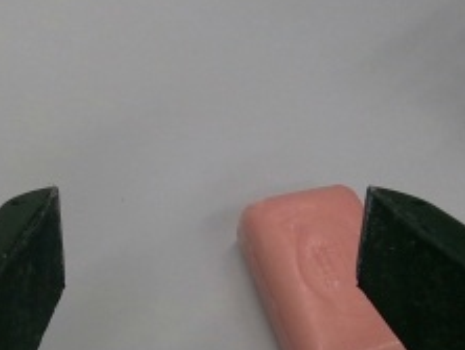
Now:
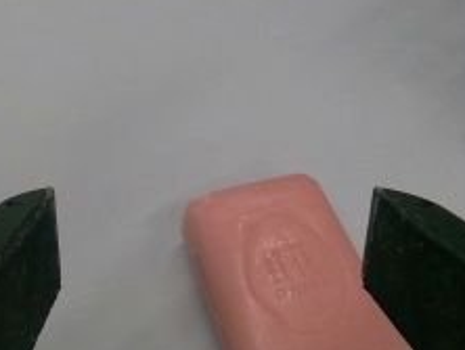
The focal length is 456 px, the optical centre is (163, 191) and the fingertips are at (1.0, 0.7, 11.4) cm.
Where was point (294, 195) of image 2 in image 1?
[336, 202]
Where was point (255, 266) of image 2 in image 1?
[306, 259]
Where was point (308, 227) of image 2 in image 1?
[349, 228]
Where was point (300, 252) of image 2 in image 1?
[343, 249]
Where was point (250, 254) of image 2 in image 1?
[301, 250]
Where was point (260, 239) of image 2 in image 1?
[310, 238]
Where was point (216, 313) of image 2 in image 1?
[273, 298]
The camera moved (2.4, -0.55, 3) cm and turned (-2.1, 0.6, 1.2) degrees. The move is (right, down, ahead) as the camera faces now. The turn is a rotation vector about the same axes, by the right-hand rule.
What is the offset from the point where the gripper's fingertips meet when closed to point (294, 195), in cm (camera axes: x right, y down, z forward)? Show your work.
Match in image 1: (336, 202)
Lens distortion: small
With the camera's turn undone = (336, 202) rotated by (2.1, -0.6, -1.2) degrees = (331, 182)
Shift in x = 331 - 294 = 37 px
Pixels from centre = 331 - 163 = 168 px
Depth = (focal length * move right - pixels from centre * move ahead) / shift = (456 * 2.4 - 168 * 3) / 37 = (1094.4 - 504) / 37 = 590.4 / 37 = 16.0 cm
Right of the camera = (x - centre x) * depth / focal length = (294 - 163) * 16.0 / 456 = 4.6 cm
Down from the camera = (y - centre y) * depth / focal length = (195 - 191) * 16.0 / 456 = 0.1 cm
From the fingertips = (right, down, depth) - fingertips = (4.6, 0.1, 16.0) - (1.0, 0.7, 11.4) = (3.6, -0.6, 4.6) cm
Between the fingers? no
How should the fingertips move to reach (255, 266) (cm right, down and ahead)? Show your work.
Match in image 1: (306, 259)
Lens distortion: small
With the camera's turn undone = (306, 259) rotated by (2.1, -0.6, -1.2) degrees = (301, 239)
Shift in x = 301 - 255 = 46 px
Pixels from centre = 301 - 163 = 138 px
Depth = (focal length * move right - pixels from centre * move ahead) / shift = (456 * 2.4 - 138 * 3) / 46 = (1094.4 - 414) / 46 = 680.4 / 46 = 14.8 cm
Right of the camera = (x - centre x) * depth / focal length = (255 - 163) * 14.8 / 456 = 3.0 cm
Down from the camera = (y - centre y) * depth / focal length = (266 - 191) * 14.8 / 456 = 2.4 cm
From the fingertips = (right, down, depth) - fingertips = (3.0, 2.4, 14.8) - (1.0, 0.7, 11.4) = (2.0, 1.7, 3.4) cm
Between the fingers? no
